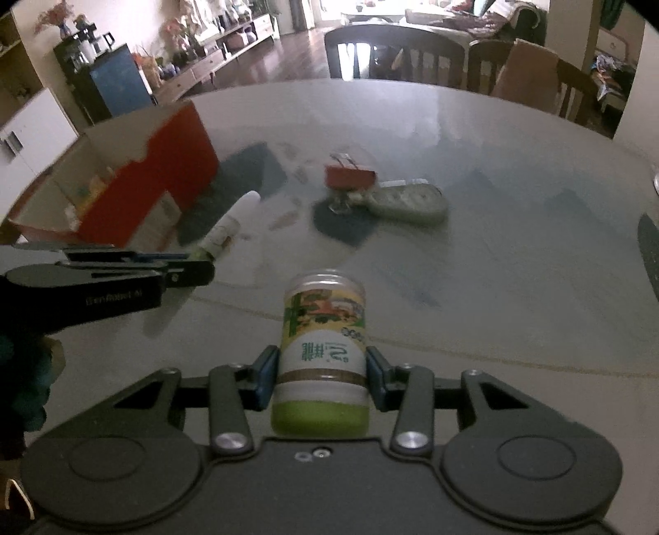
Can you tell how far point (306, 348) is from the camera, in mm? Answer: It's about 122 millimetres away.
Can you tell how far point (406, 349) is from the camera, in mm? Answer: It's about 224 millimetres away.
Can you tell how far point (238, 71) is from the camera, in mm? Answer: It's about 2765 millimetres away.
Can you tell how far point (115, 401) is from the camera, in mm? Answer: It's about 66 millimetres away.
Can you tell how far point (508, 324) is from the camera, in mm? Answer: It's about 219 millimetres away.
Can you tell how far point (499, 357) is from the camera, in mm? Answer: It's about 207 millimetres away.
